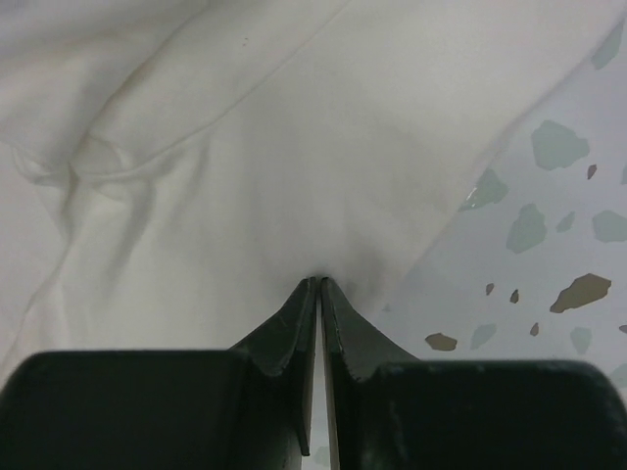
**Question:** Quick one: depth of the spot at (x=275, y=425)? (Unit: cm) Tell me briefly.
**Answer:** Close to 5.3 cm.

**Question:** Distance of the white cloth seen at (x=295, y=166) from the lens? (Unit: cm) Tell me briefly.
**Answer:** 13.6 cm or so.

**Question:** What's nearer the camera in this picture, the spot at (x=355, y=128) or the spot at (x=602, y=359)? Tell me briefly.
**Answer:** That would be the spot at (x=355, y=128).

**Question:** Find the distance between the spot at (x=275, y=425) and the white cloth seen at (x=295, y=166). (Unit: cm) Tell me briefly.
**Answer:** About 9.8 cm, straight-line.

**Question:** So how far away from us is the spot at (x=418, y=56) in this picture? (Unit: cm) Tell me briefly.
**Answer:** It's about 12.4 cm away.

